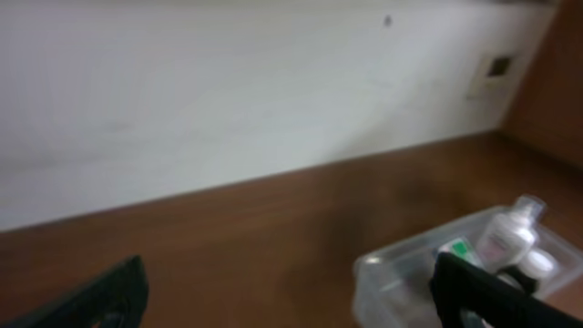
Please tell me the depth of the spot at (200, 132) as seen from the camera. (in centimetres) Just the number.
56.4

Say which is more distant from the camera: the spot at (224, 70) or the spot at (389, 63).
spot at (389, 63)

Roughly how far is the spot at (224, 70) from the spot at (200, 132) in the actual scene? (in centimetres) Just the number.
12.6

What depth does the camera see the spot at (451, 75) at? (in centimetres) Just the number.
75.9

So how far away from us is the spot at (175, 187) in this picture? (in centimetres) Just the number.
60.7

